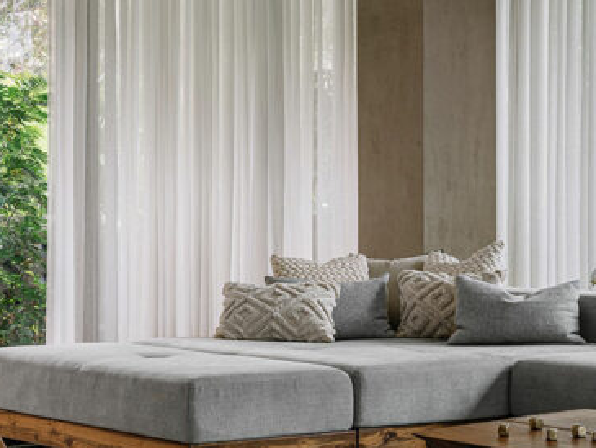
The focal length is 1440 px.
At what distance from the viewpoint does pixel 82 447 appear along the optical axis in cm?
519

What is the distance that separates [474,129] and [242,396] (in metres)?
3.06

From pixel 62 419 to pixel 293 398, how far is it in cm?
91

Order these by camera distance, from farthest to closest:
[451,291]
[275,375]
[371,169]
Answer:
1. [371,169]
2. [451,291]
3. [275,375]

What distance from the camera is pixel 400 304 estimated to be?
21.6 feet

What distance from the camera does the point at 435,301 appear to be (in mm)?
6412

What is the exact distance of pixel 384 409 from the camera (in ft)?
17.3

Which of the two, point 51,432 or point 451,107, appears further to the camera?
point 451,107

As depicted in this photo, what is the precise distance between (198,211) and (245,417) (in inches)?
97.6

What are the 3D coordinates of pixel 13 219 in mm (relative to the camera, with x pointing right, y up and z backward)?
(-1366, 20, -6849)

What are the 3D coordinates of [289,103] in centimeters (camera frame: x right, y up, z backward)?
(-4, 63, -757)

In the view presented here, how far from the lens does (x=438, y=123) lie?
738 cm

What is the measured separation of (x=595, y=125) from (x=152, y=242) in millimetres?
2254

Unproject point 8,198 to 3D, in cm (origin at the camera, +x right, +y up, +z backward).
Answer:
(-139, 12, -684)

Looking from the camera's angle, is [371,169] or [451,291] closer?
[451,291]

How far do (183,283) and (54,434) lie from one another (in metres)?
1.93

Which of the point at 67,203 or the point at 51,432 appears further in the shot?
the point at 67,203

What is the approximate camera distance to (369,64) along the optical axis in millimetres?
7625

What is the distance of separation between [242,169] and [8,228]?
4.16 feet

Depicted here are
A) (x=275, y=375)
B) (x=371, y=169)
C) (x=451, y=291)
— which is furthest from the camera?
(x=371, y=169)

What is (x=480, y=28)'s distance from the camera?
24.9 ft

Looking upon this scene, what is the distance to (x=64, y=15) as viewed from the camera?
684 centimetres

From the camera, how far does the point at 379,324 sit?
6.51 meters
